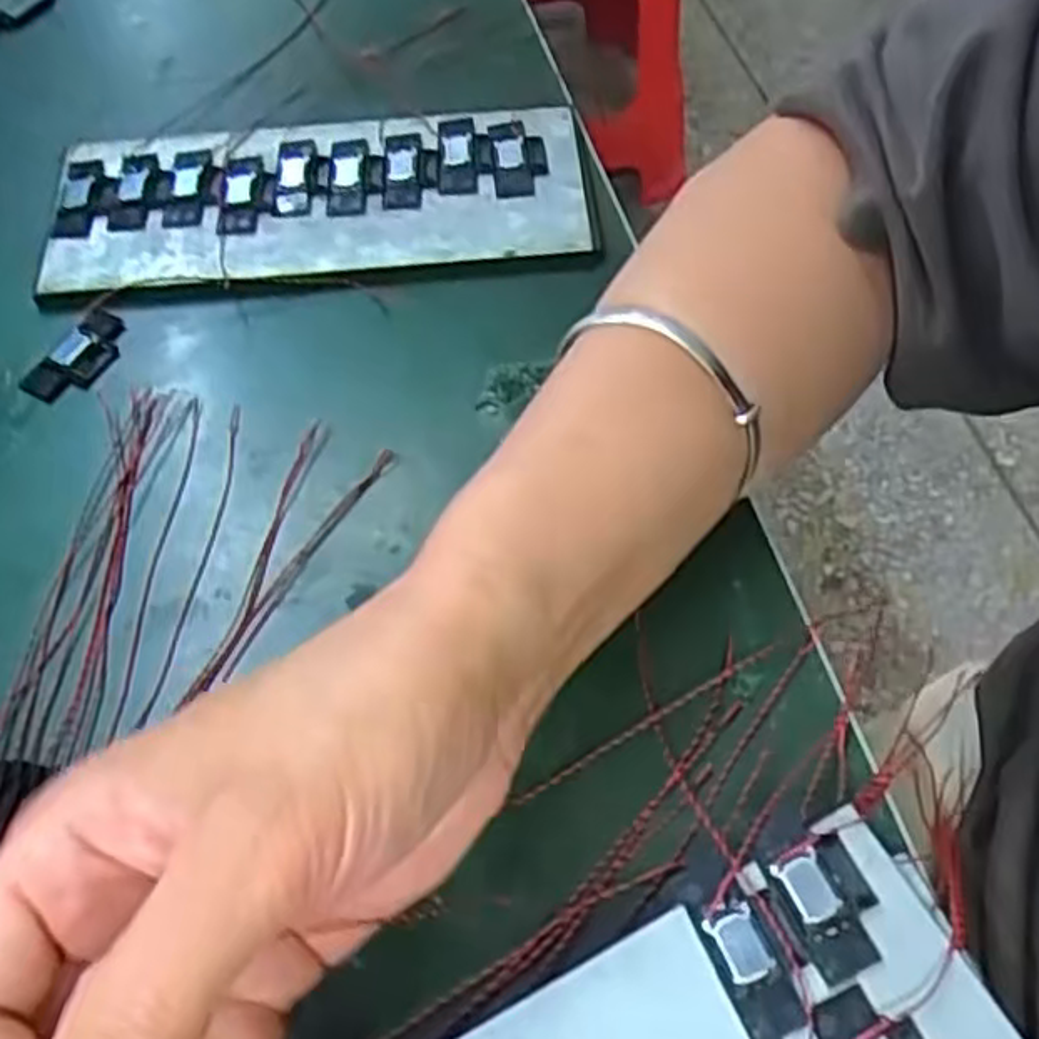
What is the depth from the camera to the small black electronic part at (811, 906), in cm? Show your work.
Opposite edges: (798, 855), (863, 970)
Real span across the line of sight ~ 3.1 cm
Span in pixels = sqrt((863 - 798)**2 + (970 - 855)**2) = 132 px
Focal length ~ 1070 px
Distance from the camera = focal length * real span / span in pixels = 1070 * 3.1 / 132 = 25.1 cm
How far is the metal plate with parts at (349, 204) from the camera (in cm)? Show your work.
Opposite edges: (52, 222), (585, 179)
Real span across the line of sight ~ 19.9 cm
Span in pixels = sqrt((585 - 52)**2 + (222 - 179)**2) = 535 px
Distance from the camera = focal length * real span / span in pixels = 1070 * 19.9 / 535 = 39.8 cm
